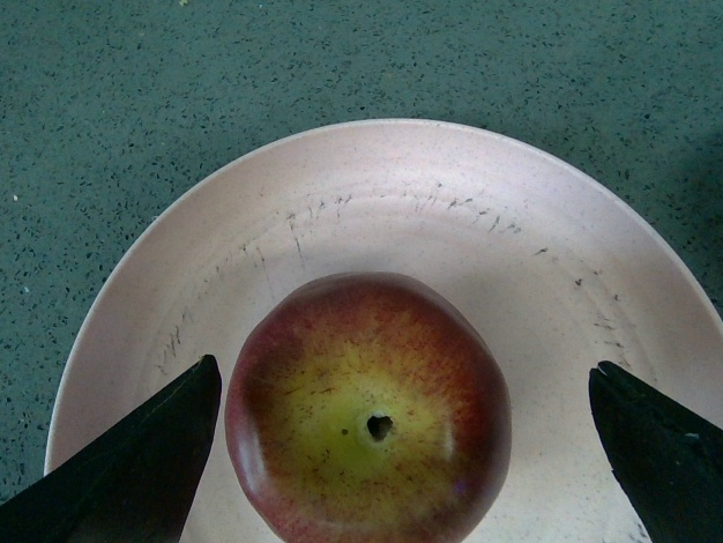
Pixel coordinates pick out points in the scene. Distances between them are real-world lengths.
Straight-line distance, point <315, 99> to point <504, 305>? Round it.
14 centimeters
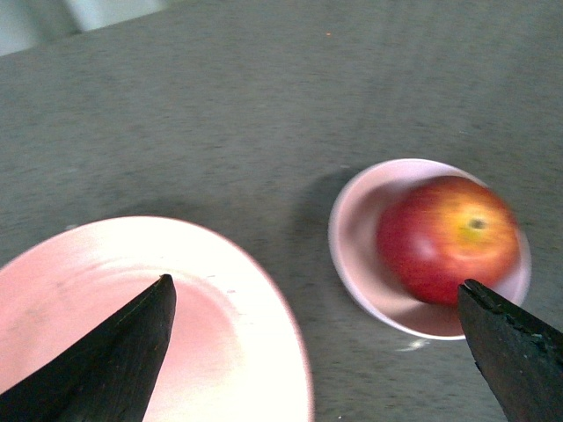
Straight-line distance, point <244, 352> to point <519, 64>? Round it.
39 centimeters
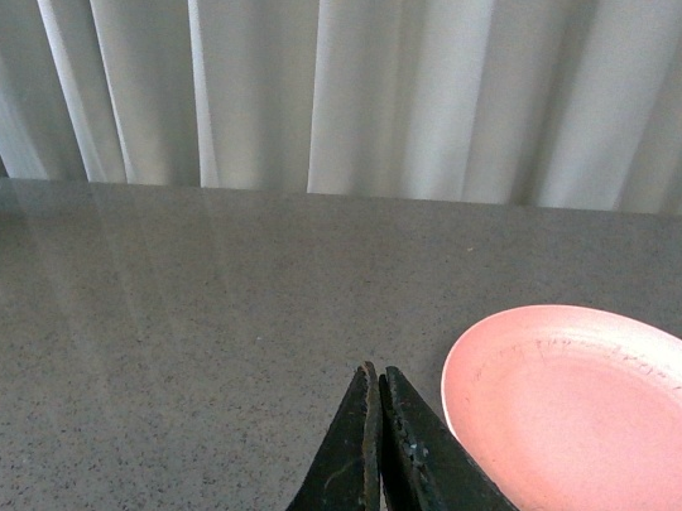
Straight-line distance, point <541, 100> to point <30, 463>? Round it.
62 centimeters
